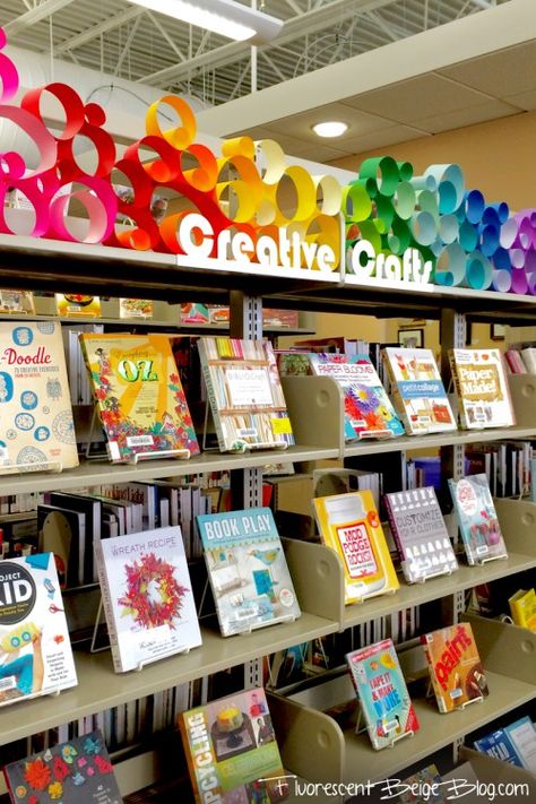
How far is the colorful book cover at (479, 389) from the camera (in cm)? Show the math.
Edges: (475, 348), (489, 429)
Physical size ≈ 31.4 cm
Apparent size = √((489 − 475)² + (429 − 348)²) = 82 px
Focal length ≈ 780 px
Depth = focal length × physical size ÷ apparent size = 780 × 31.4 ÷ 82 = 298.7 cm
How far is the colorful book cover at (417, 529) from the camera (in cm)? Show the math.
Edges: (409, 490), (433, 578)
Physical size ≈ 32.5 cm
Apparent size = √((433 − 409)² + (578 − 490)²) = 91 px
Depth = focal length × physical size ÷ apparent size = 780 × 32.5 ÷ 91 = 278.6 cm
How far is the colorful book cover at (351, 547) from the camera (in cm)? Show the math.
Edges: (339, 494), (370, 598)
Physical size ≈ 35.3 cm
Apparent size = √((370 − 339)² + (598 − 494)²) = 109 px
Depth = focal length × physical size ÷ apparent size = 780 × 35.3 ÷ 109 = 252.6 cm
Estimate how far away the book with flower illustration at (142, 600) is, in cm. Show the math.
Edges: (134, 534), (159, 661)
Physical size ≈ 33.2 cm
Apparent size = √((159 − 134)² + (661 − 534)²) = 129 px
Depth = focal length × physical size ÷ apparent size = 780 × 33.2 ÷ 129 = 200.7 cm
